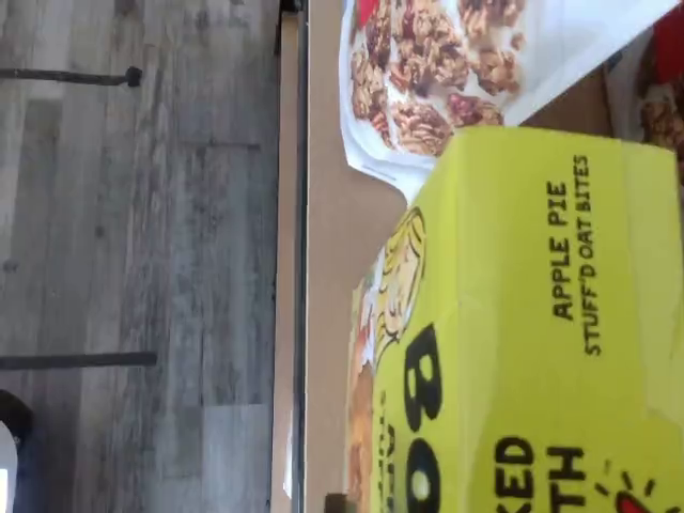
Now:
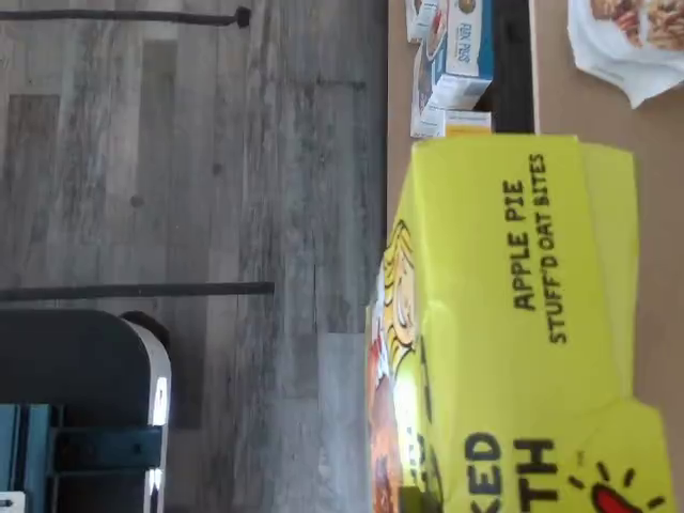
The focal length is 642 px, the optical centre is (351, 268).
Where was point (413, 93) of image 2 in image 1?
hidden
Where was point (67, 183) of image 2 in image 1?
out of view
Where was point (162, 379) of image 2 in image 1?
[3, 470]
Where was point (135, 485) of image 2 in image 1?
out of view
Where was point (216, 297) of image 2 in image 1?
[92, 369]
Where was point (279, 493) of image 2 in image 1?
out of view
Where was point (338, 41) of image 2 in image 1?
[232, 103]
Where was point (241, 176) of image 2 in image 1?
[125, 240]
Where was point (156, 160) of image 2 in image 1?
[33, 223]
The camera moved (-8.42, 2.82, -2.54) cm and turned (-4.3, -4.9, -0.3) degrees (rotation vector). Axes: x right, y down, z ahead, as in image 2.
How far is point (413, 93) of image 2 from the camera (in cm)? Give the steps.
In image 1: hidden, so can't triangulate
Estimated depth ≈ 100.3 cm
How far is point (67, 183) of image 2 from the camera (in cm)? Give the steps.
In image 1: out of view, so can't triangulate
Estimated depth ≈ 103.0 cm
